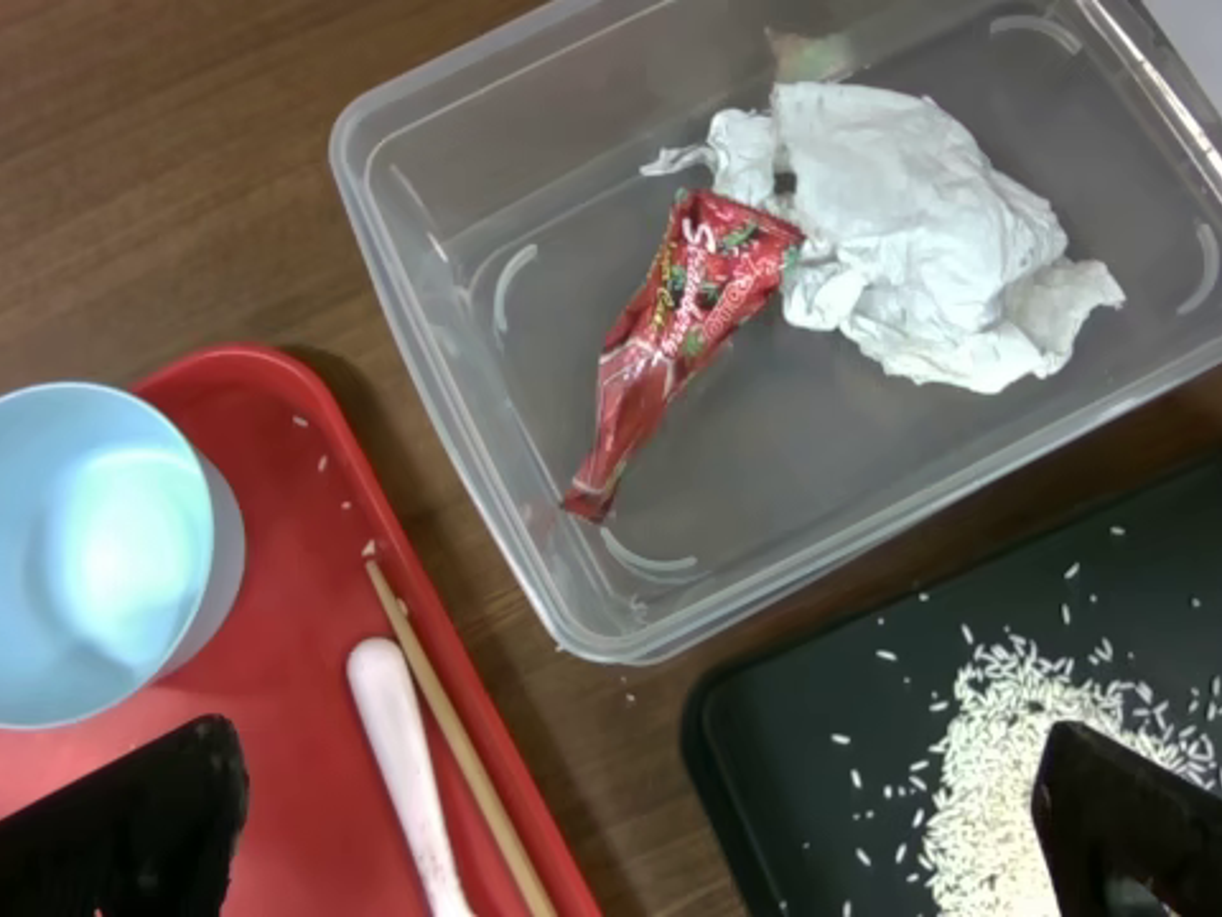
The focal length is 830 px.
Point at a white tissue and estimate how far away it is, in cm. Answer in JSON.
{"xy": [938, 276], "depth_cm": 27.4}
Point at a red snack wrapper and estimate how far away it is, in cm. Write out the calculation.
Position in the image: (729, 245)
Endpoints: (588, 517), (747, 206)
Apparent size = sqrt((747 - 588)^2 + (517 - 206)^2) = 349 px
Actual size: about 13.3 cm
Depth = focal length * actual size / apparent size = 830 * 13.3 / 349 = 31.6 cm
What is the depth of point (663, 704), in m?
0.311
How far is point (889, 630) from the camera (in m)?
0.310
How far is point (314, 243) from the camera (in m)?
0.353
